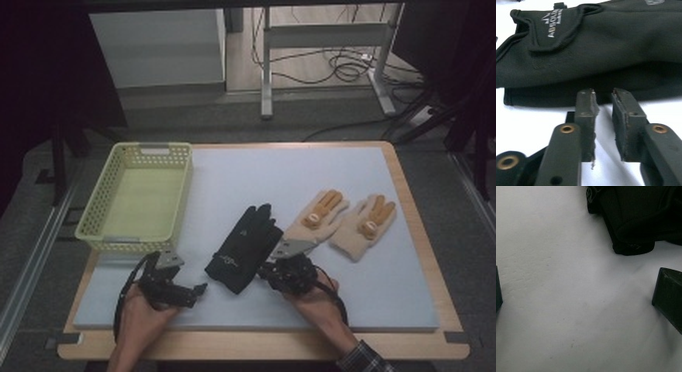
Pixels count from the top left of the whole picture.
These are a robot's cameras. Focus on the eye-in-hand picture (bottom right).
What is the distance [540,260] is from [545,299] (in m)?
0.026

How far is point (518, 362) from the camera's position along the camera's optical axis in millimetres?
79

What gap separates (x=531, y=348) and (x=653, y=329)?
66 millimetres

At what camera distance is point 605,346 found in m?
0.089

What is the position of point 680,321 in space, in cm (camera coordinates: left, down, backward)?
(-3.7, 1.8, -7.5)

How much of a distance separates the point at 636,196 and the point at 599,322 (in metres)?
0.068

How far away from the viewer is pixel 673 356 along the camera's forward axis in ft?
0.305

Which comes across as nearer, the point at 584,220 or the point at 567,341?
the point at 567,341

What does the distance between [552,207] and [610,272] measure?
0.220 feet

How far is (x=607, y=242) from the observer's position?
0.389 ft

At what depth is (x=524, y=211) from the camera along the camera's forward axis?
0.120m

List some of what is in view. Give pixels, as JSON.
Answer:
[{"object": "black gloves", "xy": [665, 217]}]

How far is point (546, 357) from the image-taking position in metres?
0.083

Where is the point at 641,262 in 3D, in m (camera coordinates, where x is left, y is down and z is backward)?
(-0.034, -0.011, -0.116)

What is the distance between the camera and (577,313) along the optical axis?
9.4 centimetres

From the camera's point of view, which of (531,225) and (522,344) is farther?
(531,225)

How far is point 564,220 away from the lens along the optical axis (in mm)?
121
